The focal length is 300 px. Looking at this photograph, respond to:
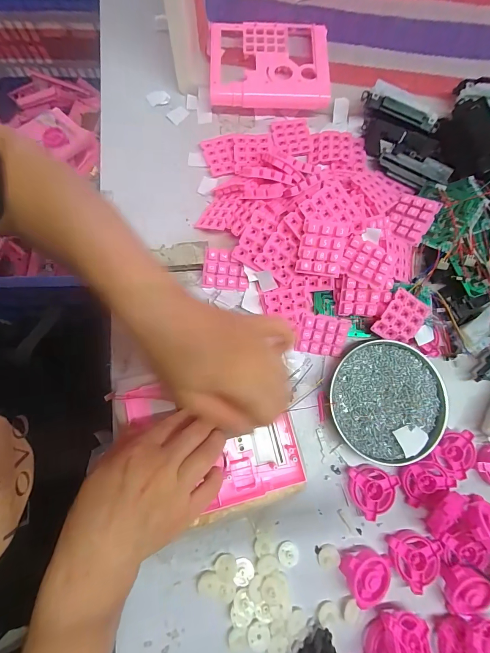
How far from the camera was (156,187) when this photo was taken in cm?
54.4

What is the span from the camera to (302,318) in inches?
14.39

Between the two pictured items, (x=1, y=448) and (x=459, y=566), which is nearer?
(x=1, y=448)

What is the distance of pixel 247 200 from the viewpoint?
0.364m

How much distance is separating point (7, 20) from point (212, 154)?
0.977 m

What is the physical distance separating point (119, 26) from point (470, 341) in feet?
2.303

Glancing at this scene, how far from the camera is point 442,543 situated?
328 mm

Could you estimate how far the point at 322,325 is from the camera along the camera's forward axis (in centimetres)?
36.0

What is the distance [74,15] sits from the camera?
2.758 ft

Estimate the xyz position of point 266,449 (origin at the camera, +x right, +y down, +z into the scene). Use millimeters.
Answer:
(23, 131, 320)

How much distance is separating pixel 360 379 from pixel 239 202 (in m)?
0.261

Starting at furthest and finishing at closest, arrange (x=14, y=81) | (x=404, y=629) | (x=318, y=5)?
(x=14, y=81)
(x=318, y=5)
(x=404, y=629)

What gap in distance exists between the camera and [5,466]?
0.749ft

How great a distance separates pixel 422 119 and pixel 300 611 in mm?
601

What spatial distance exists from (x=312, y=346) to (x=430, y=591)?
29.9 centimetres

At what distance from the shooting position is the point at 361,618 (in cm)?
31.8

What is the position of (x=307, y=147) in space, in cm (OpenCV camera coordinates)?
(8.6, -24.8, 41.7)

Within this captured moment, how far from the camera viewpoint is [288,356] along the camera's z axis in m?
0.374

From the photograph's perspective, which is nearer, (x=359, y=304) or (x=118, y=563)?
(x=118, y=563)

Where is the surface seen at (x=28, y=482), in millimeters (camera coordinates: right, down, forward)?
(-184, 133, 255)

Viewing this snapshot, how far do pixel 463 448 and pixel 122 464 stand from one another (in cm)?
36.6

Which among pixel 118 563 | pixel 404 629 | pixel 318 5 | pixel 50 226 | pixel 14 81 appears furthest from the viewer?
pixel 14 81

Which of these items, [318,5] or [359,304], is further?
[318,5]
